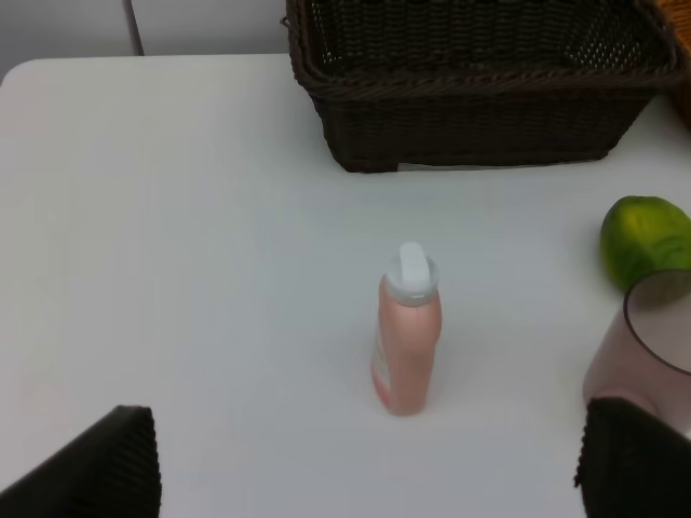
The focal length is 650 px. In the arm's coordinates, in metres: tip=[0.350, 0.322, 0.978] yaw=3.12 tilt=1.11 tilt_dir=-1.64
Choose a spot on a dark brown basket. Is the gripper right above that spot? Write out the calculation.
Dark brown basket: pixel (475, 119)
Where the gripper would land: below the image
Gap right in the image ≈ 0.110 m
Gap up in the image ≈ 0.337 m
Image right, in the arm's axes = (cos(yaw), sin(yaw)) = (cos(3.12), sin(3.12)) = (-1.000, 0.022)
Image up, in the arm's axes = (-sin(yaw), cos(yaw)) = (-0.022, -1.000)
Move = gap right × image right + gap up × image up = 0.110 × (-1.000, 0.022) + 0.337 × (-0.022, -1.000) = (-0.117, -0.335) m
New position = tip + move = (0.350, 0.322) + (-0.117, -0.335) = (0.233, -0.013) m
Length of the move = √((-0.117)² + (-0.335)²) = 0.355 m
Lined up (within 0.02 m)? 0.355 ≥ 0.02, so no
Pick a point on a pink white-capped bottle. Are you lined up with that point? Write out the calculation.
Pink white-capped bottle: pixel (407, 338)
Where the gripper would land: below the image
Gap right in the image ≈ 0.044 m
Gap up in the image ≈ 0.134 m
Image right, in the arm's axes = (cos(yaw), sin(yaw)) = (cos(3.12), sin(3.12)) = (-1.000, 0.022)
Image up, in the arm's axes = (-sin(yaw), cos(yaw)) = (-0.022, -1.000)
Move = gap right × image right + gap up × image up = 0.044 × (-1.000, 0.022) + 0.134 × (-0.022, -1.000) = (-0.047, -0.133) m
New position = tip + move = (0.350, 0.322) + (-0.047, -0.133) = (0.303, 0.189) m
Length of the move = √((-0.047)² + (-0.133)²) = 0.141 m
Lined up (within 0.02 m)? 0.141 ≥ 0.02, so no
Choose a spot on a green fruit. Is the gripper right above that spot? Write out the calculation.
Green fruit: pixel (647, 240)
Where the gripper would land: below the image
Gap right in the image ≈ 0.213 m
Gap up in the image ≈ 0.233 m
Image right, in the arm's axes = (cos(yaw), sin(yaw)) = (cos(3.12), sin(3.12)) = (-1.000, 0.022)
Image up, in the arm's axes = (-sin(yaw), cos(yaw)) = (-0.022, -1.000)
Move = gap right × image right + gap up × image up = 0.213 × (-1.000, 0.022) + 0.233 × (-0.022, -1.000) = (-0.218, -0.228) m
New position = tip + move = (0.350, 0.322) + (-0.218, -0.228) = (0.132, 0.094) m
Length of the move = √((-0.218)² + (-0.228)²) = 0.315 m
Lined up (within 0.02 m)? 0.315 ≥ 0.02, so no
